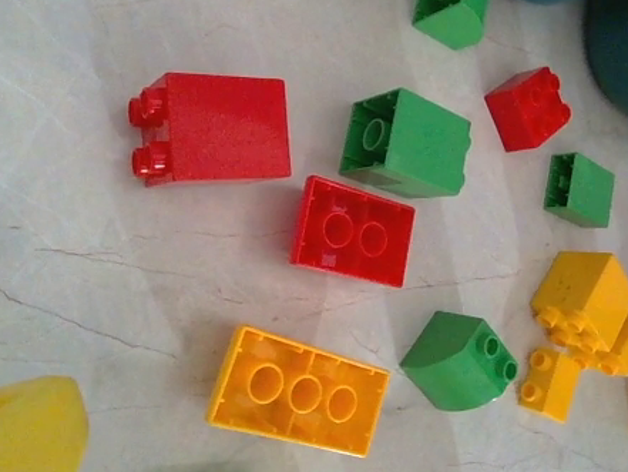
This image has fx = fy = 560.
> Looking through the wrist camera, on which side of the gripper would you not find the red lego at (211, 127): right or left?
right
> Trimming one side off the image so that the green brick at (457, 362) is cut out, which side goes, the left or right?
right
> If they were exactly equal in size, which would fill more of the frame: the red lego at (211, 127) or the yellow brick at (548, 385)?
the red lego
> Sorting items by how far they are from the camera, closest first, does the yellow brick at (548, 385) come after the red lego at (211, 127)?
yes
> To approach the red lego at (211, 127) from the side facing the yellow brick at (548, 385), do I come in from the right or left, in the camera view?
right
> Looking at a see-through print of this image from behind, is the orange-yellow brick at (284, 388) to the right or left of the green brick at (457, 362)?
right
